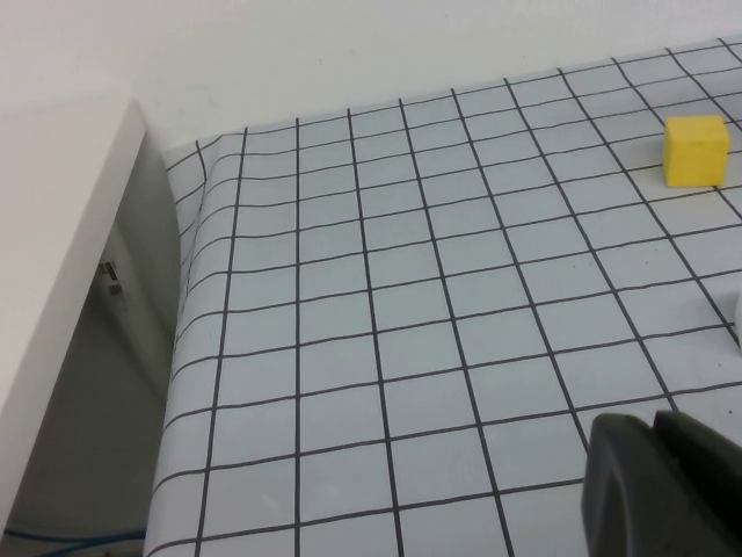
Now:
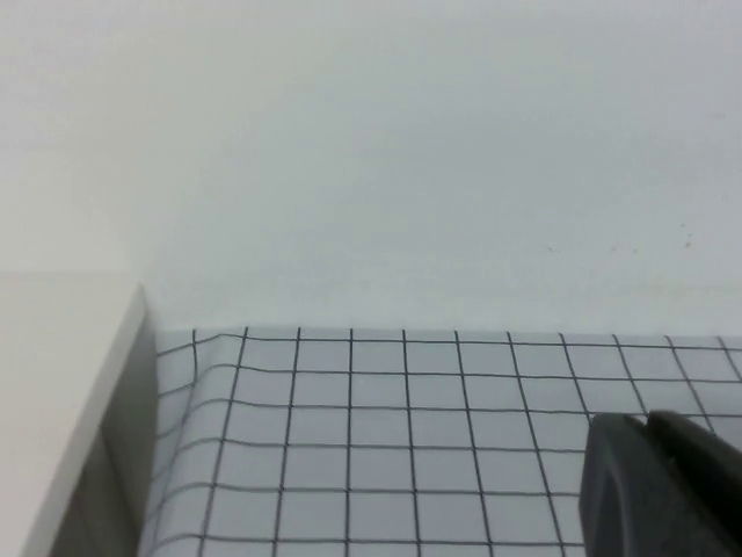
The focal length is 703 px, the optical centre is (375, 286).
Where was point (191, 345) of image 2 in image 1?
[197, 152]
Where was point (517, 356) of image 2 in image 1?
[516, 95]
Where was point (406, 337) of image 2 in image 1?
[403, 103]
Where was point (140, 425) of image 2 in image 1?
[171, 252]
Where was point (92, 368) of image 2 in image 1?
[99, 160]
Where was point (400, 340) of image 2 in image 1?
[397, 106]
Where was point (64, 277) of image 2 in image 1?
[60, 106]
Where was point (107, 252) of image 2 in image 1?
[92, 68]
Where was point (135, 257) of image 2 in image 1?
[120, 68]
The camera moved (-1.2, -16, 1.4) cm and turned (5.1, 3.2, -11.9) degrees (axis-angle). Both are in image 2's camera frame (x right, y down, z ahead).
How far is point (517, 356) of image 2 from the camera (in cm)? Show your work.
In image 1: (516, 95)
Lens distortion: small
Corrected for the turn = (516, 95) rotated by (-5.1, -3.2, 11.9) degrees = (502, 190)
Disparity in y = 190 - 356 = -166 px
Pixels from centre = 190 - 286 = -96 px
Depth = (focal length * move down - pixels from centre * move ahead) / disparity = (703 * (-16) - (-96) * 1.4) / (-166) = (-11248 - (-134.4)) / (-166) = -11113.6 / (-166) = 66.9 cm
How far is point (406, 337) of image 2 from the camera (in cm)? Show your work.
In image 1: (403, 103)
Lens distortion: small
Corrected for the turn = (403, 103) rotated by (-5.1, -3.2, 11.9) degrees = (394, 174)
Disparity in y = 174 - 337 = -163 px
Pixels from centre = 174 - 286 = -112 px
Depth = (focal length * move down - pixels from centre * move ahead) / disparity = (703 * (-16) - (-112) * 1.4) / (-163) = (-11248 - (-156.8)) / (-163) = -11091.2 / (-163) = 68.0 cm
